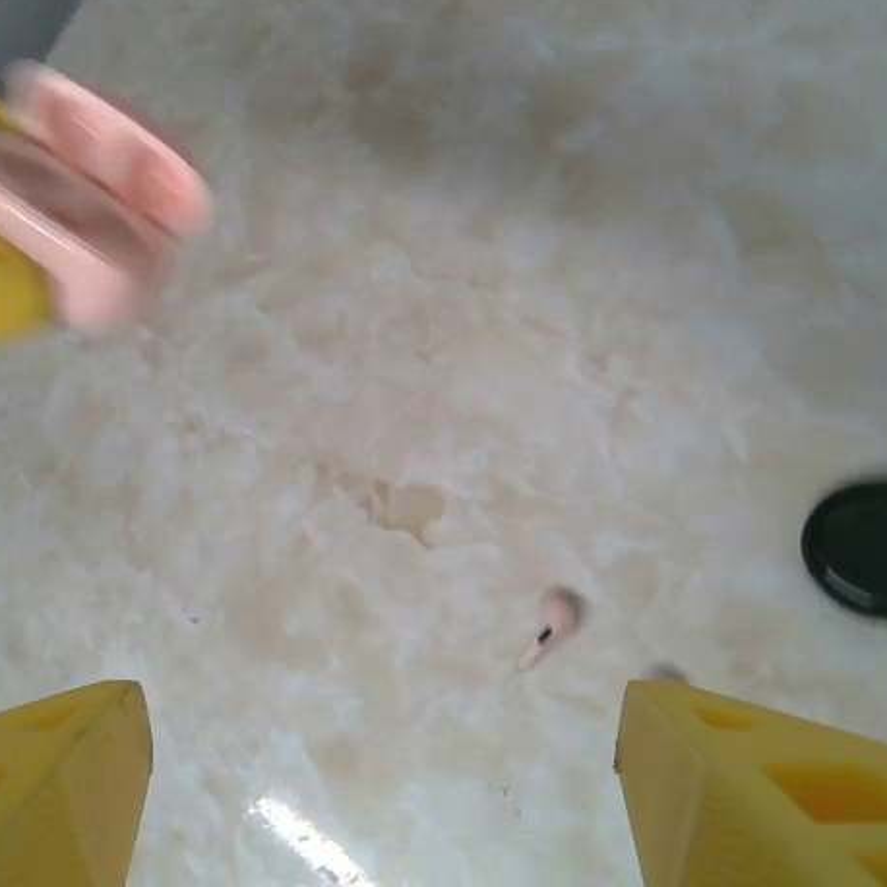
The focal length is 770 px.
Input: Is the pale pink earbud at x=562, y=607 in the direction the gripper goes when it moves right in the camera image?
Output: yes
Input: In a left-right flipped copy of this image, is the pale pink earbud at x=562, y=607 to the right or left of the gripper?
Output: left
